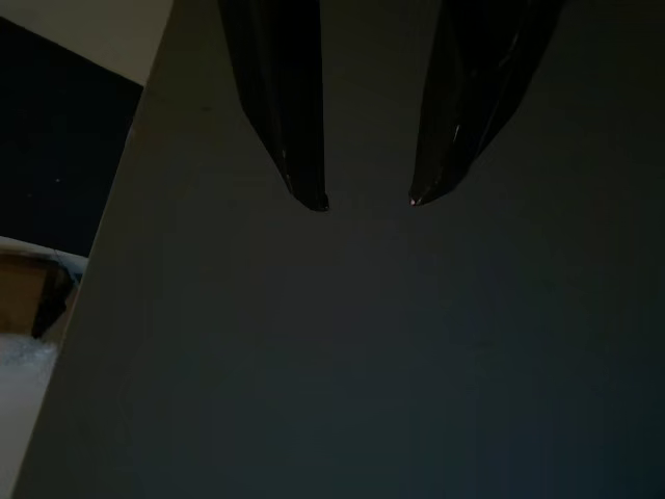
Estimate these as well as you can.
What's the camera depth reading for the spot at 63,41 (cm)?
86.2 cm.

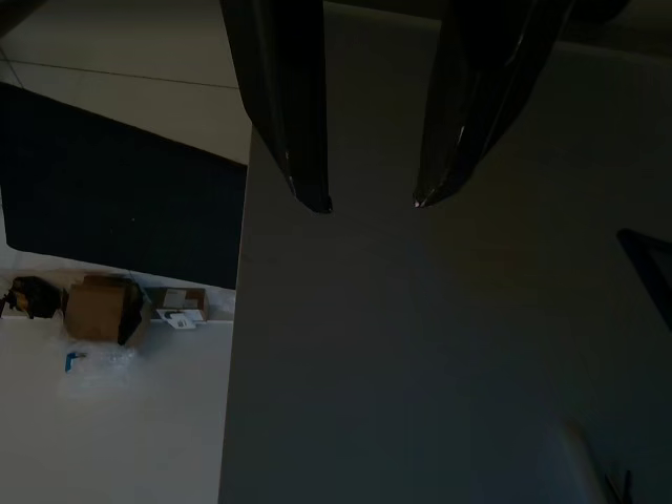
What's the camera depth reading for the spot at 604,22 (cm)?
94.1 cm.

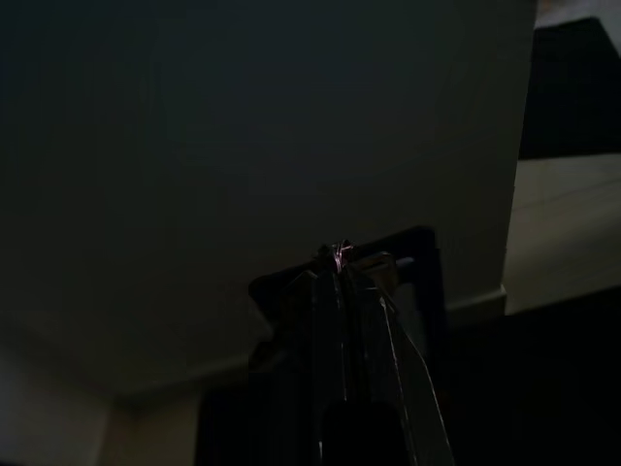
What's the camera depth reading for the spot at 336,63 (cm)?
41.6 cm.

